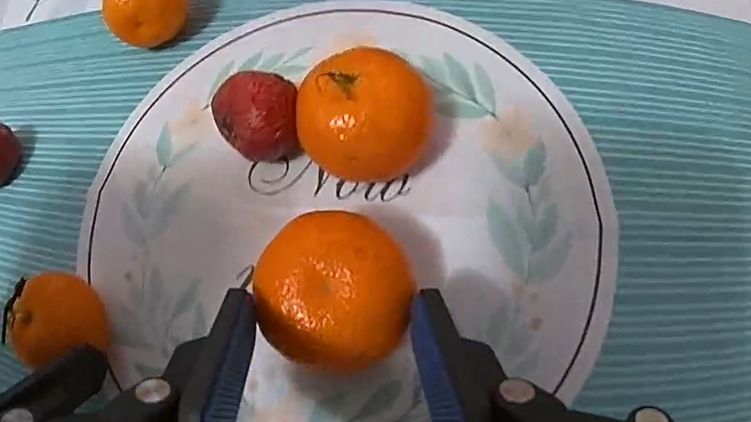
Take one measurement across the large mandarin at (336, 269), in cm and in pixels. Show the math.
Actual size ≈ 4.3 cm
Endpoints: (313, 367), (350, 212)
Size in pixels = √((350 − 313)² + (367 − 212)²) = 159 px
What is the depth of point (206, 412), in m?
0.075
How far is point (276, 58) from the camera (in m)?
0.194
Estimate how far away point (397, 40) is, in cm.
18.7
